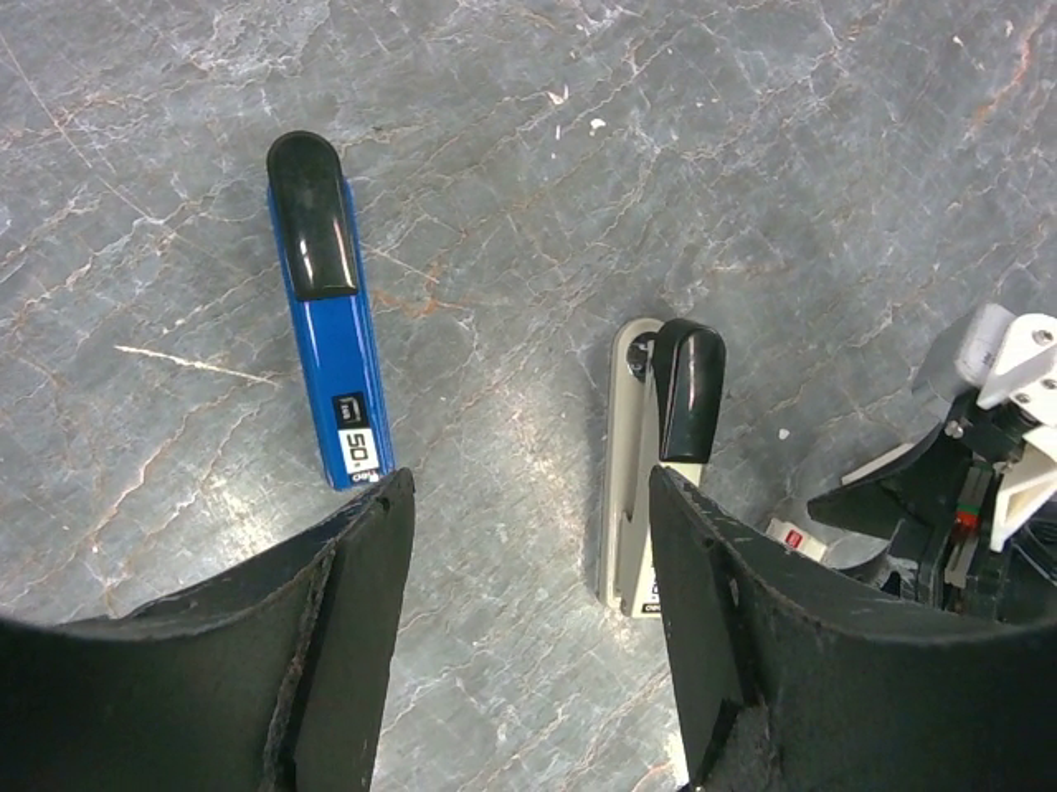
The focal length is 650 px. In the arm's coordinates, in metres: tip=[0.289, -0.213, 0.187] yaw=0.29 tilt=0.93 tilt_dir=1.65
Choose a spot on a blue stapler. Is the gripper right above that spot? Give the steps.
Blue stapler: at (329, 314)
Going straight down, the gripper lands at: (432, 450)
Offset right in the image ~ -0.048 m
Offset up in the image ~ 0.056 m
Image right, in the arm's axes = (cos(yaw), sin(yaw)) = (cos(0.29), sin(0.29)) = (0.958, 0.286)
Image up, in the arm's axes = (-sin(yaw), cos(yaw)) = (-0.286, 0.958)
Move = offset right * image right + offset up * image up = -0.048 * (0.958, 0.286) + 0.056 * (-0.286, 0.958) = (-0.062, 0.040) m
Goal = tip + move = (0.289, -0.213) + (-0.062, 0.040) = (0.227, -0.173) m
Length of the move = sqrt((-0.062)**2 + 0.040**2) = 0.074 m
Lined up (within 0.02 m)? 0.074 >= 0.02, so no
